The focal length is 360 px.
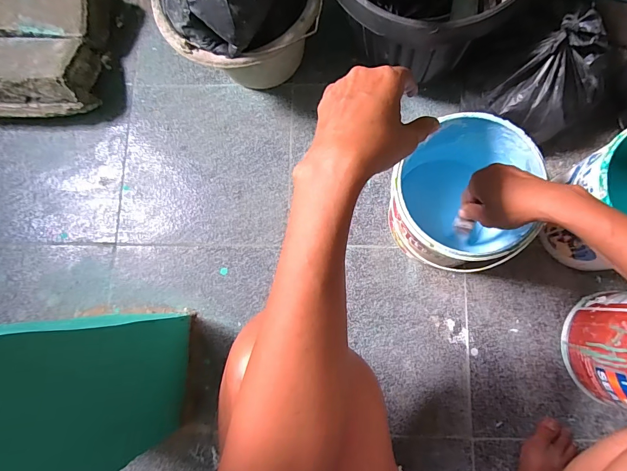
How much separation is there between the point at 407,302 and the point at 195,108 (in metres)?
0.522

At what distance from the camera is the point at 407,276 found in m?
0.586

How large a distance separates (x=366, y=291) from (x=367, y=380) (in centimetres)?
29.5

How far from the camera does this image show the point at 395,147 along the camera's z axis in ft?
0.824

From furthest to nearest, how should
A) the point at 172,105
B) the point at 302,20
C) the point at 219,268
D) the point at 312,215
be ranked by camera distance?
the point at 172,105, the point at 219,268, the point at 302,20, the point at 312,215

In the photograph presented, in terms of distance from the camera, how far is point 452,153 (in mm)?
499

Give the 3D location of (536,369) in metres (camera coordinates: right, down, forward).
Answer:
(0.357, 0.215, 0.527)

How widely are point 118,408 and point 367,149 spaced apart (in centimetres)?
43.2

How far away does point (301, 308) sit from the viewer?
22.5 centimetres

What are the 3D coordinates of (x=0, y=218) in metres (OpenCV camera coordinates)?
(-0.543, -0.029, 0.692)

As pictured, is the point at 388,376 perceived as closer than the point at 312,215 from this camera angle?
No

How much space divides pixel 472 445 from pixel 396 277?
28.5cm

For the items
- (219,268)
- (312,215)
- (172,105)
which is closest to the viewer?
(312,215)

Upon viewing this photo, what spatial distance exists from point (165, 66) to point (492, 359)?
0.784 meters

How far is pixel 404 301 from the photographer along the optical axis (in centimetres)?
57.9

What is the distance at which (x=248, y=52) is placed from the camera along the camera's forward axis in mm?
517

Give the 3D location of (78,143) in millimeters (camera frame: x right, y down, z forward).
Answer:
(-423, -167, 706)

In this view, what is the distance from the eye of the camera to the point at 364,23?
45.1 cm

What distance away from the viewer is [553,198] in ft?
1.025

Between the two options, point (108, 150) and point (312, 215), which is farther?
point (108, 150)

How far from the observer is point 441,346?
1.827ft

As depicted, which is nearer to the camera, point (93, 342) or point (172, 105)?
point (93, 342)

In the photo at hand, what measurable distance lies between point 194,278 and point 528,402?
0.583 meters
